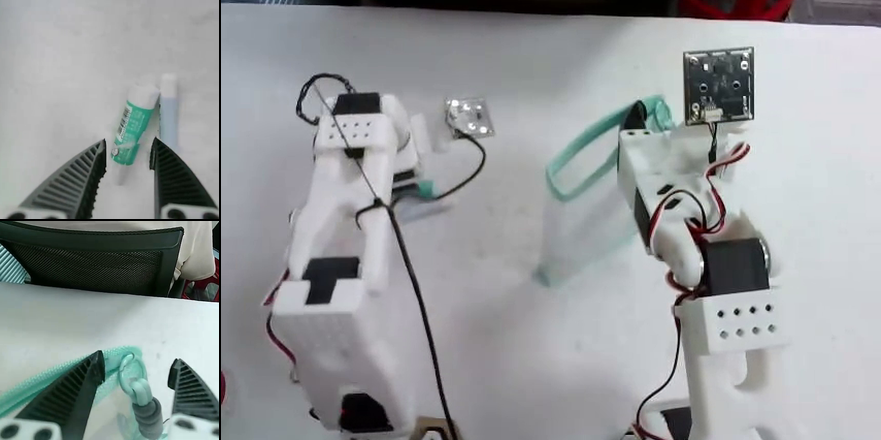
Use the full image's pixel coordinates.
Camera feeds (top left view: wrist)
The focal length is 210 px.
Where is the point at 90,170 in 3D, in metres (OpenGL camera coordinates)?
(-0.009, -0.030, -0.105)

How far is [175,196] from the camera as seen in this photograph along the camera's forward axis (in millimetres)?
88

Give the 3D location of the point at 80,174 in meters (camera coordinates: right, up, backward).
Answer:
(-0.014, -0.032, -0.101)

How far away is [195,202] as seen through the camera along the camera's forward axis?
8.5 centimetres

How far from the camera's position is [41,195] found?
0.09 meters

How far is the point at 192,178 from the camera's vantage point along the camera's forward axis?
0.320 feet

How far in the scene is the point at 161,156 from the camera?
0.376ft

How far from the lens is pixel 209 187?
0.16 meters

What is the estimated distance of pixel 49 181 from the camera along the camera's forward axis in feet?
0.32

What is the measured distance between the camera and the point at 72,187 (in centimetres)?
9.4

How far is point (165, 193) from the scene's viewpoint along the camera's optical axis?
0.09m
